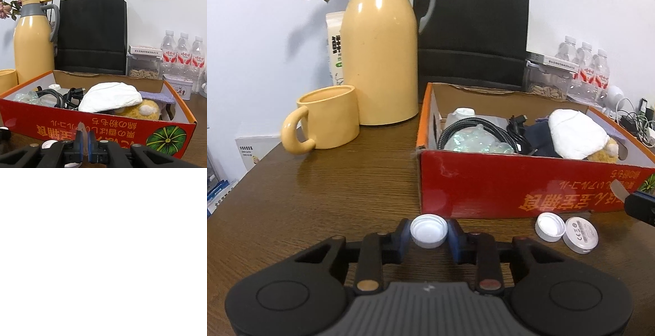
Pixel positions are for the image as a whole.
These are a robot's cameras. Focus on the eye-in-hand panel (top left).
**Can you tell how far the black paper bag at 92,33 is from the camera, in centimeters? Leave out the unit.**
50.4

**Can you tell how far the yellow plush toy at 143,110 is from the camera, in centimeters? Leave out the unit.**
25.0

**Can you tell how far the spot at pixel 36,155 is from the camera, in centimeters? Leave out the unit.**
7.2

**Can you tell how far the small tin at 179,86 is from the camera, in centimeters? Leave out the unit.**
44.8

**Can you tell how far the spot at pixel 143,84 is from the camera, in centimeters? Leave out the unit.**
39.5

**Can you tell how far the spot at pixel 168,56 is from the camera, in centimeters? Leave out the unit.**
51.1

